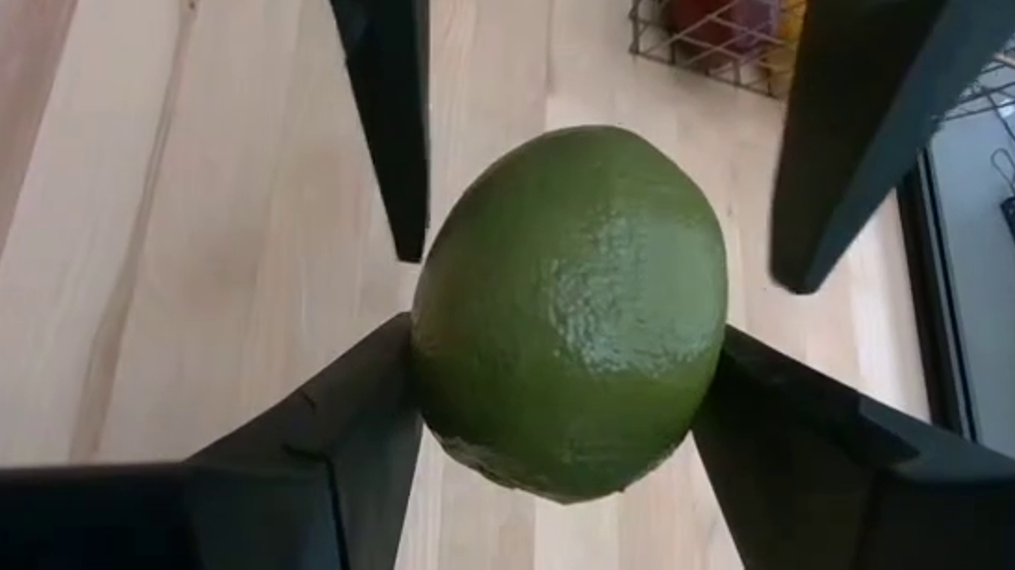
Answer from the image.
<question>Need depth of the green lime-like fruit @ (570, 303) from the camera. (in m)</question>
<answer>0.076</answer>
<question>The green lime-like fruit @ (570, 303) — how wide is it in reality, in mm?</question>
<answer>43</answer>
